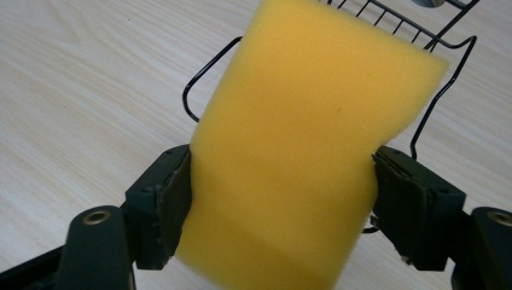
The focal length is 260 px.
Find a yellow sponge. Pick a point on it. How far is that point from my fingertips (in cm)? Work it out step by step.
Where the fingertips would meet: at (276, 160), depth ≈ 11.2 cm
Yellow sponge: at (327, 85), depth ≈ 8.8 cm
Forward = object depth − fingertip depth = 8.8 − 11.2 = -2.4 cm
Right of the fingertips ≈ 1.5 cm
Down from the fingertips ≈ -2.6 cm
Total distance = √(forward² + right² + down²) = √((-2.4)² + 1.5² + (-2.6)²) = 3.8 cm
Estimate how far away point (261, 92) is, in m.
0.090
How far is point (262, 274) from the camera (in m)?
0.093
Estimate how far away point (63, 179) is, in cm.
20.0
